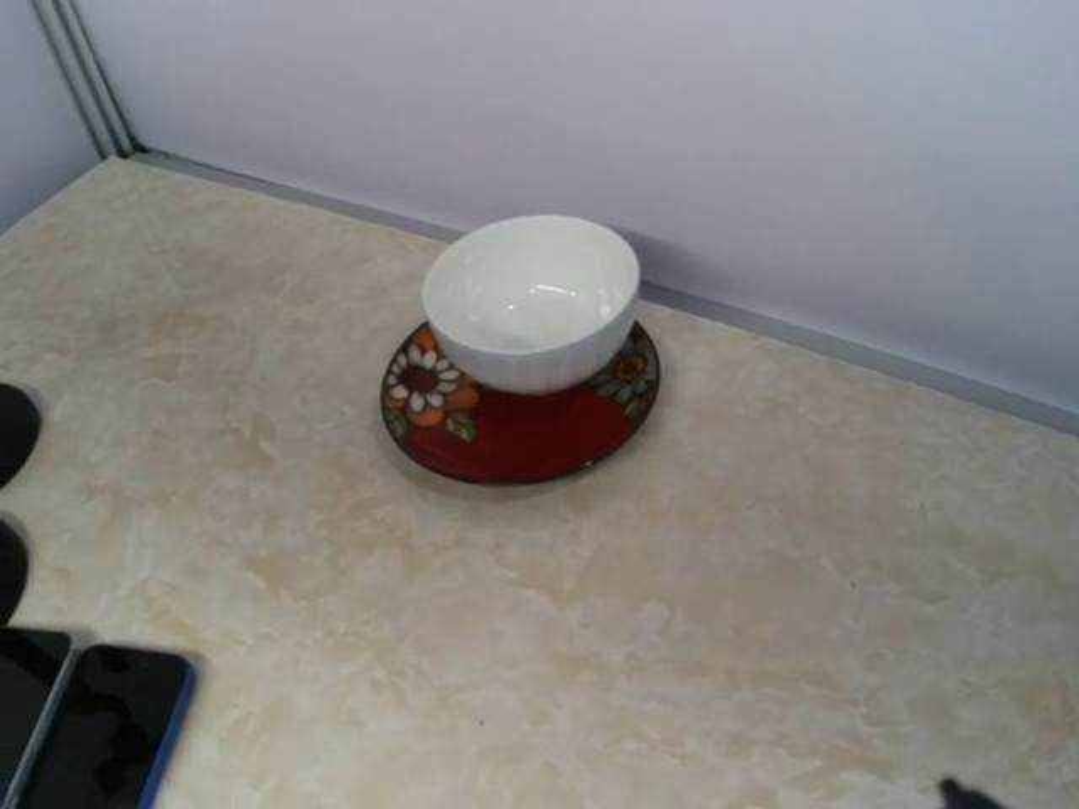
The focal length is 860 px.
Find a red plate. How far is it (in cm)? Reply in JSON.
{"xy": [477, 433], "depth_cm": 47.5}
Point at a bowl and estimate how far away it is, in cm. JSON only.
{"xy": [530, 299], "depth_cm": 50.2}
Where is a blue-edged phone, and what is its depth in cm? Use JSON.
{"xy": [103, 757], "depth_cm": 36.1}
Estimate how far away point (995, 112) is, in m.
0.375
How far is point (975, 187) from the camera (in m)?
0.408
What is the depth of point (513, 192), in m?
0.598
